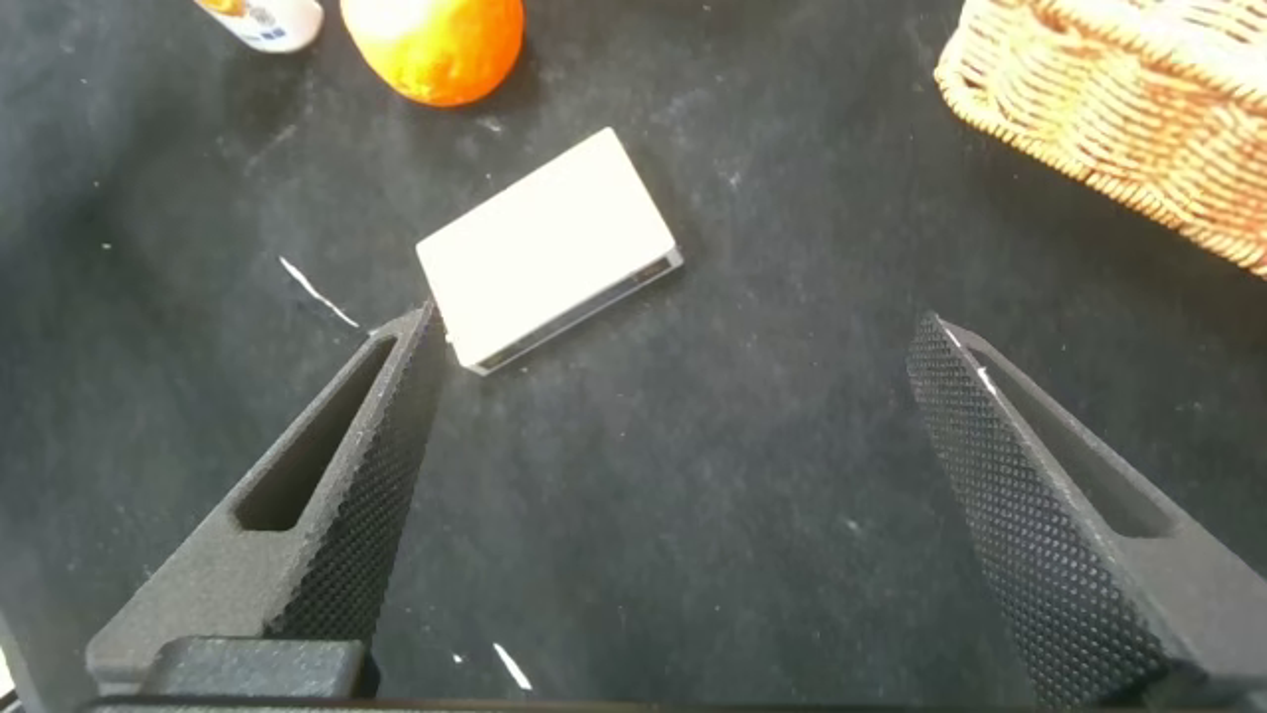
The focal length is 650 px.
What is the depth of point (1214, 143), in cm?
17.6
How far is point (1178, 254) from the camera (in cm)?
20.7
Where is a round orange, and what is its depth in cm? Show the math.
Pixel: (438, 46)
Opposite edges: (363, 53), (517, 53)
Apparent size = 517 - 363 = 154 px
Physical size ≈ 6.5 cm
Distance from the camera = focal length × physical size / apparent size = 650 × 6.5 / 154 = 27.4 cm
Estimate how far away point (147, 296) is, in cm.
33.9
